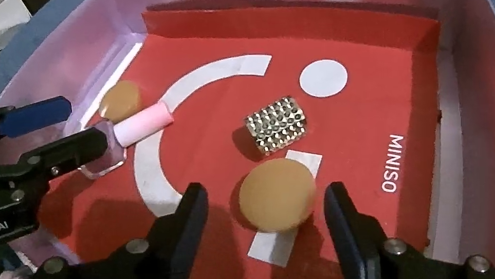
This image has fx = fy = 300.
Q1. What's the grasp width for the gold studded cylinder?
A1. 3.0 cm

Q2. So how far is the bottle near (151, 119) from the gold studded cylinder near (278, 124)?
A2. 9.0 cm

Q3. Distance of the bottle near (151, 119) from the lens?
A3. 19.3 cm

